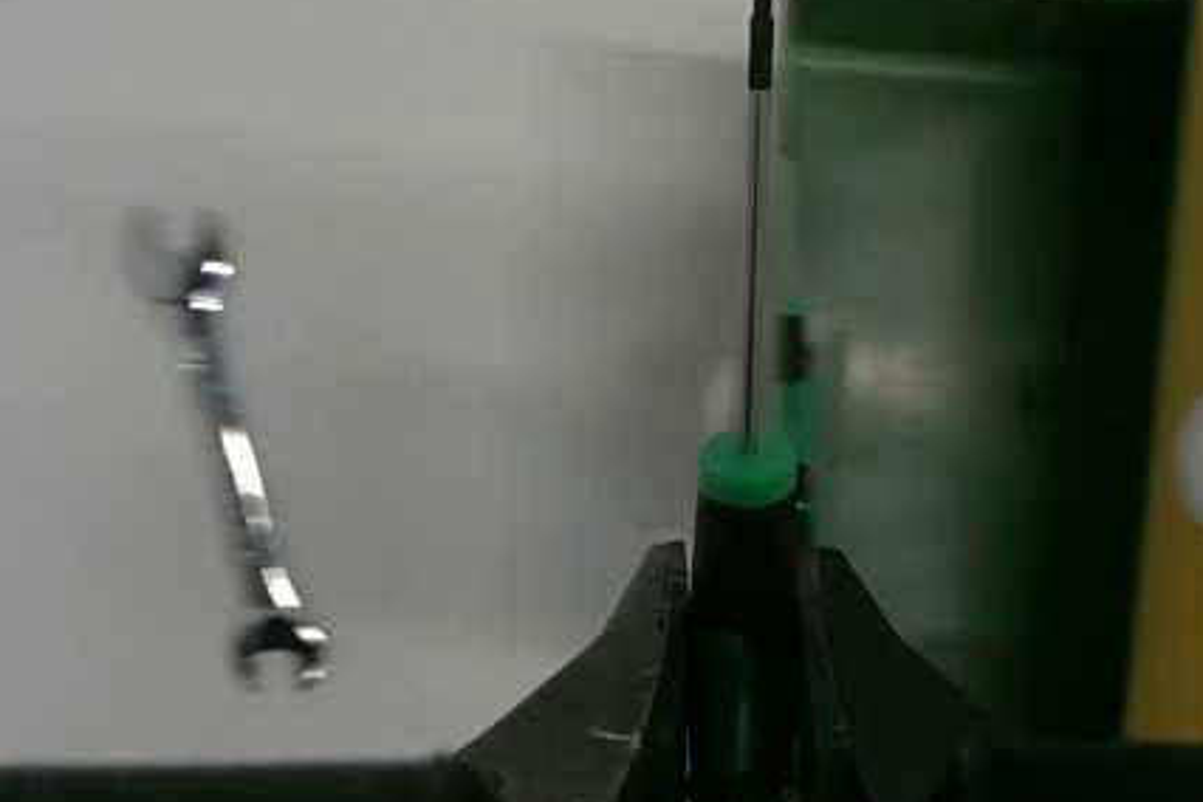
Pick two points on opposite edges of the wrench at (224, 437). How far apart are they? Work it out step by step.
Physical span: about 13.1 cm
Opposite edges: (177, 249), (277, 649)
Span in the image = sqrt((277 - 177)^2 + (649 - 249)^2) = 412 px
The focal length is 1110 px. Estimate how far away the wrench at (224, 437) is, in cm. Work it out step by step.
Distance from the camera = focal length * physical span / span in the image = 1110 * 13.1 / 412 = 35.3 cm
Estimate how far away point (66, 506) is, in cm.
35.0
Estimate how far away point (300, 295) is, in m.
0.351
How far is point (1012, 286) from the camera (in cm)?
28.6
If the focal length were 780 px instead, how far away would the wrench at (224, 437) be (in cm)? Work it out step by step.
Distance from the camera = focal length * physical span / span in the image = 780 * 13.1 / 412 = 24.8 cm
